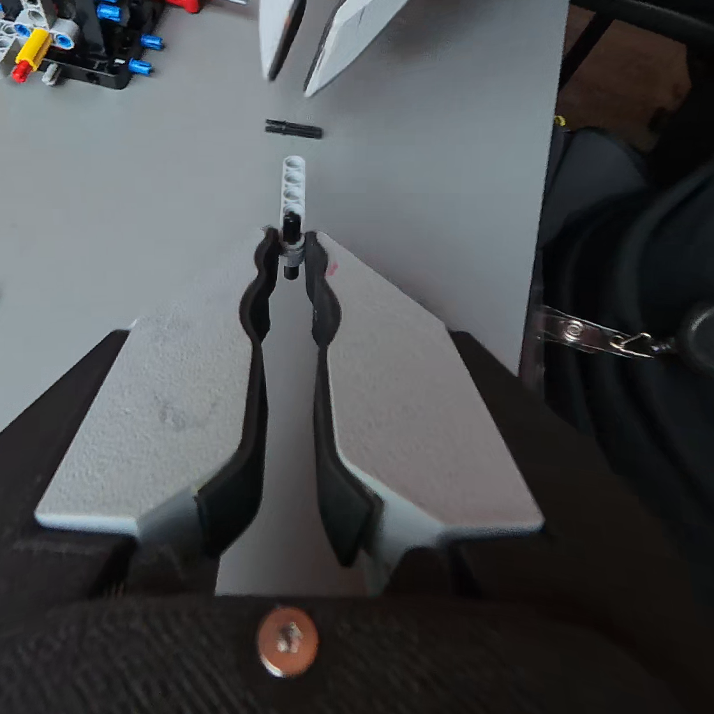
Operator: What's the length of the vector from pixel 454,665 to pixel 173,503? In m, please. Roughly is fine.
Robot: It's about 0.04 m.
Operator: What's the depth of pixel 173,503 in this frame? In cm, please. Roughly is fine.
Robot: About 7 cm.
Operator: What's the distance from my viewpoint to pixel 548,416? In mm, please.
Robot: Close to 85 mm.
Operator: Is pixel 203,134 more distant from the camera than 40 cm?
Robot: nope
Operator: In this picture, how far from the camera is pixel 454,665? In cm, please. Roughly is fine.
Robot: Around 5 cm.
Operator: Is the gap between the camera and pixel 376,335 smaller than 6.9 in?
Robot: yep
